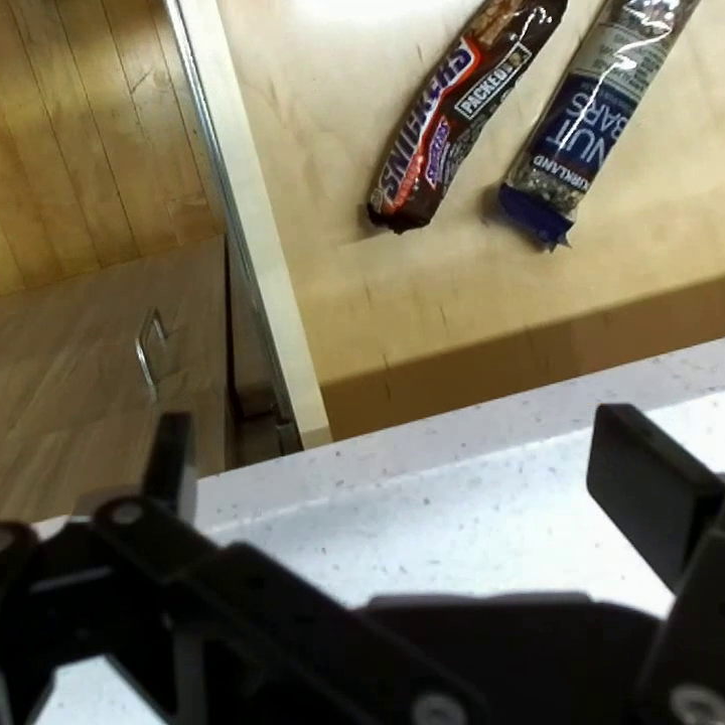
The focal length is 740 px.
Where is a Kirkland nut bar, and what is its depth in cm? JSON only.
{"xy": [591, 122], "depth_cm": 34.3}
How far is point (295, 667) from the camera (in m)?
0.08
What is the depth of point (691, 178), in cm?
36.4
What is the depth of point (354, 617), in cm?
8.7
